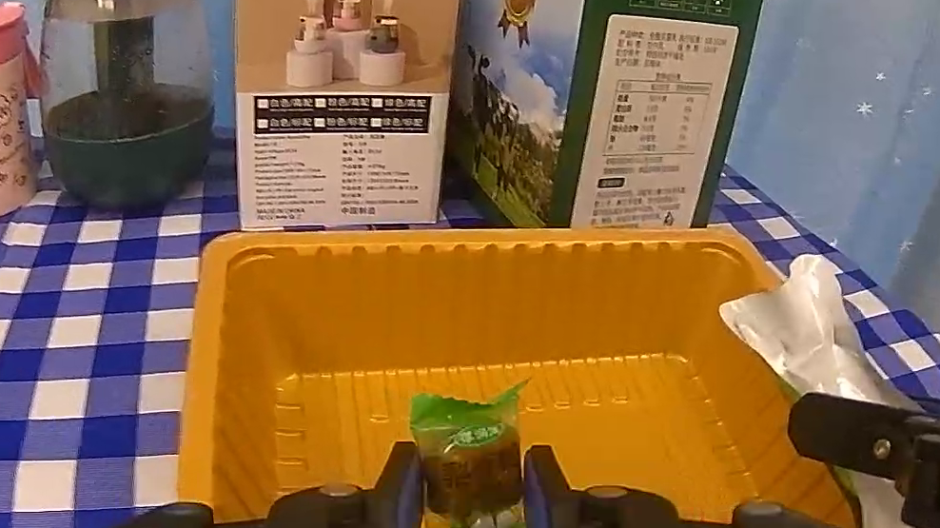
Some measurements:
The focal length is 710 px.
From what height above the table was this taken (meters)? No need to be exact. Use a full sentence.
The camera is 0.24 meters above the table.
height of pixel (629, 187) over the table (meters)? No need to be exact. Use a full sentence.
Measured up from the table, pixel (629, 187) is at 0.06 meters.
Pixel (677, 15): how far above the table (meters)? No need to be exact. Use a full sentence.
Pixel (677, 15) is 0.17 meters above the table.
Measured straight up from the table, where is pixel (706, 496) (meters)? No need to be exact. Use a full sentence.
Measured up from the table, pixel (706, 496) is at 0.00 meters.
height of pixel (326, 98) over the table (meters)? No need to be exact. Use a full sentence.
Measured up from the table, pixel (326, 98) is at 0.09 meters.
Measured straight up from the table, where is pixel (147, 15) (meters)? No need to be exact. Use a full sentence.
Pixel (147, 15) is 0.13 meters above the table.
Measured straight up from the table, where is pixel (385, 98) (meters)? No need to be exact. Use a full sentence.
Pixel (385, 98) is 0.09 meters above the table.
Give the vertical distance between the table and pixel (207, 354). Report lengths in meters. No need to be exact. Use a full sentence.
Pixel (207, 354) is 0.07 meters above the table.
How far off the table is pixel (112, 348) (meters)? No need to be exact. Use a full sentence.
Measured up from the table, pixel (112, 348) is at 0.00 meters.
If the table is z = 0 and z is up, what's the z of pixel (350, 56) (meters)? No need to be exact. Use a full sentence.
Relative to the table, the height of pixel (350, 56) is 0.11 meters.
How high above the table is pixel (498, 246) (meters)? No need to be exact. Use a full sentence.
Relative to the table, the height of pixel (498, 246) is 0.07 meters.
